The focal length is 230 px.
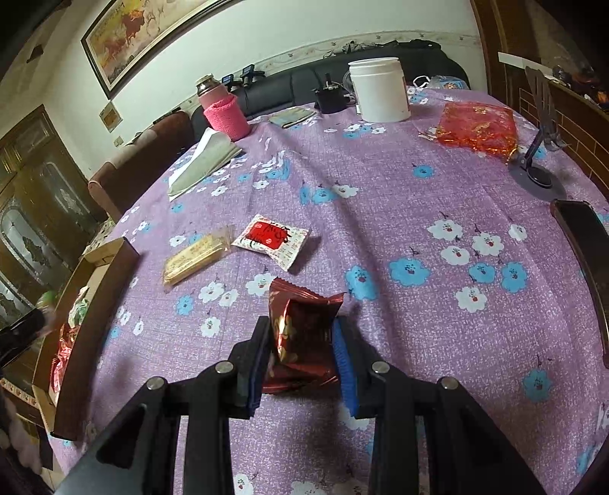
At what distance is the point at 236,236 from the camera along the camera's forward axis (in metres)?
0.227

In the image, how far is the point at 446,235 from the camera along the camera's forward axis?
0.149 metres

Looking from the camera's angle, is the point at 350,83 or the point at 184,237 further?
the point at 350,83

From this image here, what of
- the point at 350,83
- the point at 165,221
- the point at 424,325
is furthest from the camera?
the point at 350,83

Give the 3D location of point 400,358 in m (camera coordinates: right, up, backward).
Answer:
(0.054, -0.051, -0.110)

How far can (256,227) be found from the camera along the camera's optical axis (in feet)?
0.660

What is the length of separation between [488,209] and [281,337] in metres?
0.190

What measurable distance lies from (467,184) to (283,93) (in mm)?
1387

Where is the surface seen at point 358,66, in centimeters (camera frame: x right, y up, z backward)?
(8.6, 29.0, -24.9)

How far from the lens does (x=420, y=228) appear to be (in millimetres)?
161

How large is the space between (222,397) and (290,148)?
0.306 meters

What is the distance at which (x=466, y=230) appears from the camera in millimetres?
144

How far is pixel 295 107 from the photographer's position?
503mm

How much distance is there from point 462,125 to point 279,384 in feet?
1.142

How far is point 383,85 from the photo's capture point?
9.94 inches

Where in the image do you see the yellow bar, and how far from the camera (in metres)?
(198, 253), 0.218 metres

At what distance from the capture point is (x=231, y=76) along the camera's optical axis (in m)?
1.194

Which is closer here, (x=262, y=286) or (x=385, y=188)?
(x=262, y=286)

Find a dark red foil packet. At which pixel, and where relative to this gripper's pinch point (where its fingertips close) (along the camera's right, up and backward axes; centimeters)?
(303,335), offset (0.0, 0.1, 2.0)

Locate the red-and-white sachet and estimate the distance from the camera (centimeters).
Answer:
(272, 240), 18.5 centimeters
